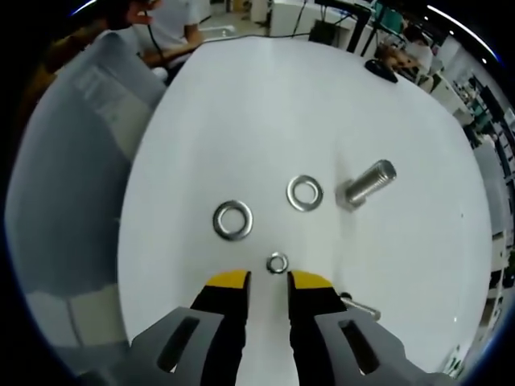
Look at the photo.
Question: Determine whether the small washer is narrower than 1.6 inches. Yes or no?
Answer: yes

